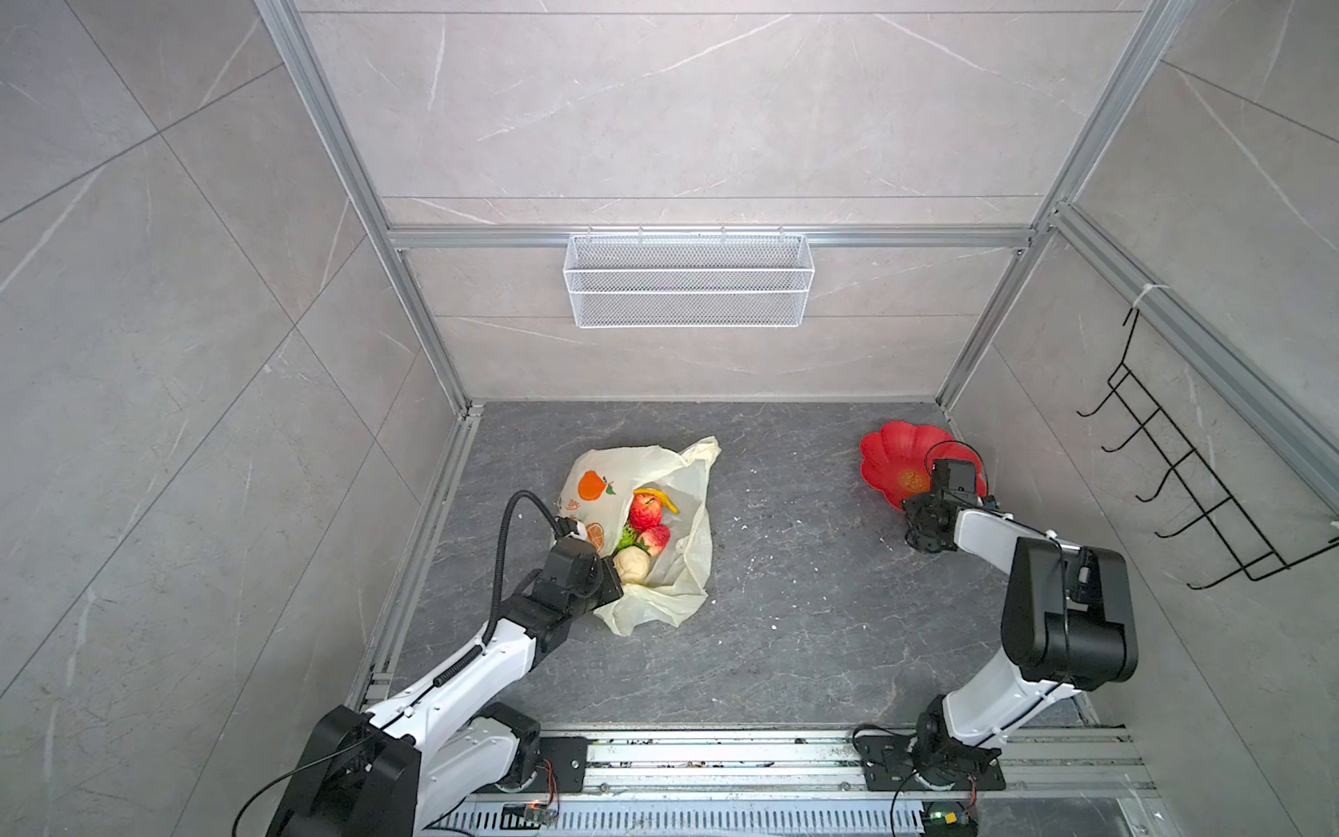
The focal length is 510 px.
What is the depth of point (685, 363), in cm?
119.0
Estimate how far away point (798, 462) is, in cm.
111.3
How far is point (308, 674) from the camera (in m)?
0.776
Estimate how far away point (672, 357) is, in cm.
116.5
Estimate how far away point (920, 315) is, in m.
1.087
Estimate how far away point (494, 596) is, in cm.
59.9
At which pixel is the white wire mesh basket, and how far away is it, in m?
(612, 284), 0.900 m
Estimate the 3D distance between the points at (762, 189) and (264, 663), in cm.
103.7
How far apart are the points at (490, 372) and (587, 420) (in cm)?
25.4
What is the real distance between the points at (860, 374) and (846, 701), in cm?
71.6
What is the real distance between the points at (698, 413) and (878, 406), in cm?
43.5
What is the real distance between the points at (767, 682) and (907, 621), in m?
0.275
